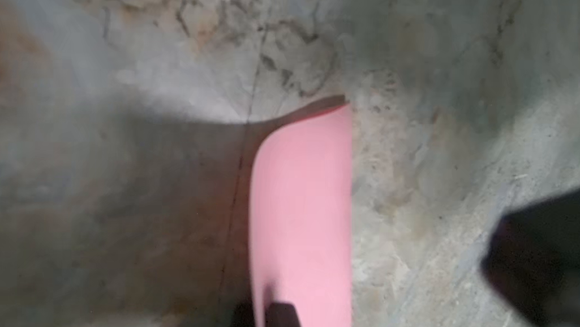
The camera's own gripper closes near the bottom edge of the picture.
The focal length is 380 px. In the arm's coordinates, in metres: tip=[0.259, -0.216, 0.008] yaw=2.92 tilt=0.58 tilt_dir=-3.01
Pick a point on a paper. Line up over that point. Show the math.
Paper: pixel (306, 208)
Where the gripper would land: (254, 309)
Gap right in the image: about 0.015 m
Gap up in the image: about 0.024 m
Image right, in the arm's axes = (cos(yaw), sin(yaw)) = (cos(2.92), sin(2.92)) = (-0.976, 0.220)
Image up, in the arm's axes = (-sin(yaw), cos(yaw)) = (-0.220, -0.976)
Move = gap right * image right + gap up * image up = 0.015 * (-0.976, 0.220) + 0.024 * (-0.220, -0.976) = (-0.020, -0.020) m
Goal = tip + move = (0.259, -0.216) + (-0.020, -0.020) = (0.239, -0.236) m
Length of the move = sqrt((-0.020)^2 + (-0.020)^2) = 0.028 m
Lined up before moving (within 0.02 m)? 0.028 >= 0.02, so no
